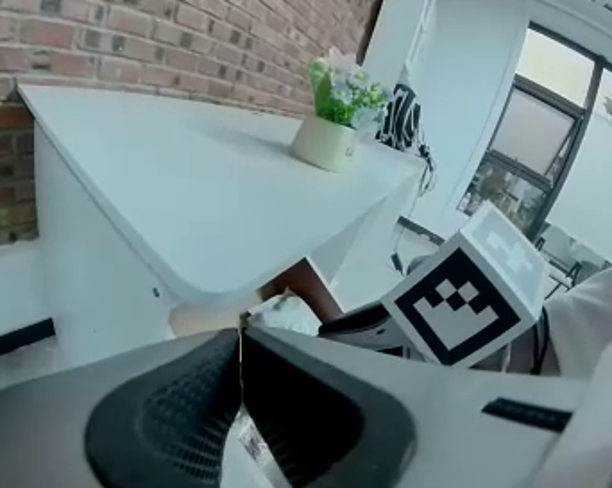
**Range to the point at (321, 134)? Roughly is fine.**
0.43 m

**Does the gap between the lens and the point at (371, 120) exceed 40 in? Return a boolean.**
false

